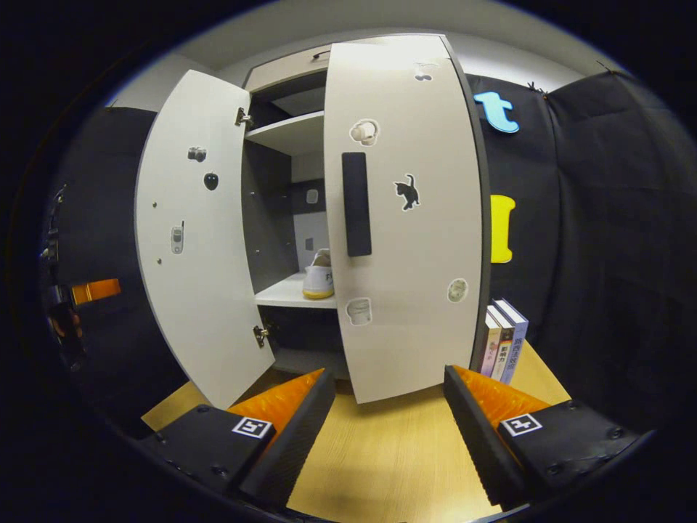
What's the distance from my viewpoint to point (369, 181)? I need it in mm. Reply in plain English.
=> Point (369, 181) sits about 321 mm away.
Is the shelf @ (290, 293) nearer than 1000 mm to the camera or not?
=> yes
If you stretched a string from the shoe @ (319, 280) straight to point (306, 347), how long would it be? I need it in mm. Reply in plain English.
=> About 266 mm, straight-line.
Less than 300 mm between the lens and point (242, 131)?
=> no
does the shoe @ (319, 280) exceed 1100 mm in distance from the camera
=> no
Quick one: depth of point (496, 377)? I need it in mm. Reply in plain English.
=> 412 mm from the camera.
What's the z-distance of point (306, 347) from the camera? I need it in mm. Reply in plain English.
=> It's about 592 mm away.
